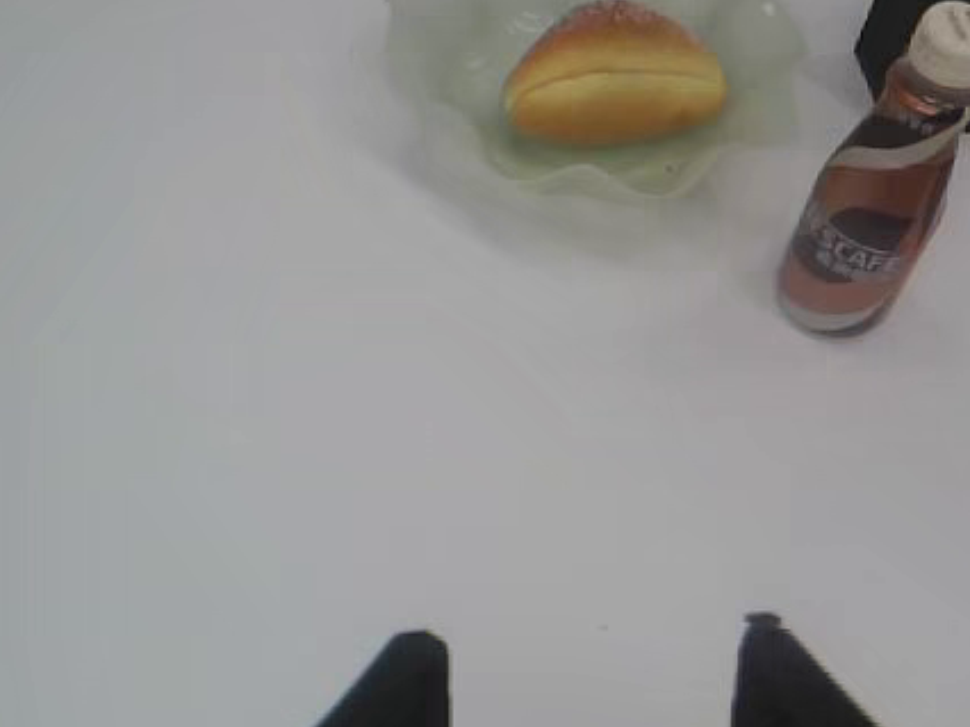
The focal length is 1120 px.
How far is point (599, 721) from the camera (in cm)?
42.3
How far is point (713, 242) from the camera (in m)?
0.564
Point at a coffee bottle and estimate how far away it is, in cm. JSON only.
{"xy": [873, 213], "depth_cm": 46.7}
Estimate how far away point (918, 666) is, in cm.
45.2
